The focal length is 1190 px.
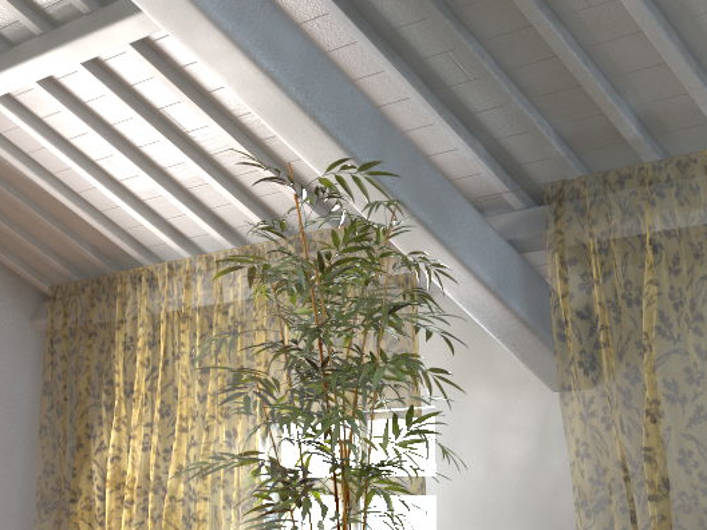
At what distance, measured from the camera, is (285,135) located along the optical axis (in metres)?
5.29

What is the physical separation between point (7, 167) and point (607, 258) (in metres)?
6.84

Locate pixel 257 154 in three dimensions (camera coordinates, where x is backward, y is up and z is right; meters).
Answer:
(-6.52, 0.61, -0.52)

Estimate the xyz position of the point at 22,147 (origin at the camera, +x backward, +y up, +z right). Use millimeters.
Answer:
(-7399, 723, -2018)

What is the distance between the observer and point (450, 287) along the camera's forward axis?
5.96 meters

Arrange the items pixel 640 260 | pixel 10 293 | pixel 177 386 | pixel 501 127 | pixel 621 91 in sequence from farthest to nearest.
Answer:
pixel 177 386 → pixel 640 260 → pixel 10 293 → pixel 501 127 → pixel 621 91

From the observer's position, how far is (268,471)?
17.1ft

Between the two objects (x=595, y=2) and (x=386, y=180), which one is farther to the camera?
(x=386, y=180)

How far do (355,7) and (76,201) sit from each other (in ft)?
10.1

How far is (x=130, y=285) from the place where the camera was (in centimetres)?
1726

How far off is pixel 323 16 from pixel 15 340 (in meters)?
4.61

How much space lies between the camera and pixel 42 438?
62.8 ft

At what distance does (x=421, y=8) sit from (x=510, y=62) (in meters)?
0.50

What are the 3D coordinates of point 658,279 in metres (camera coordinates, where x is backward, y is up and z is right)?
(-11.86, -0.15, 3.08)

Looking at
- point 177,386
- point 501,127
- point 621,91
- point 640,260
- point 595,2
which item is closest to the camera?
point 595,2

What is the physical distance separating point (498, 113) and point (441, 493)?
8.27 ft

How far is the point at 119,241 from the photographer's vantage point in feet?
25.9

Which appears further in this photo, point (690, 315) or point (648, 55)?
point (690, 315)

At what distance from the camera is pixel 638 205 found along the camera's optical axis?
11494 millimetres

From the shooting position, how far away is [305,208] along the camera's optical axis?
22.3 ft

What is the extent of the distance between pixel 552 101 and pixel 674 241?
686 centimetres

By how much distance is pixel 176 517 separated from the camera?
2418cm
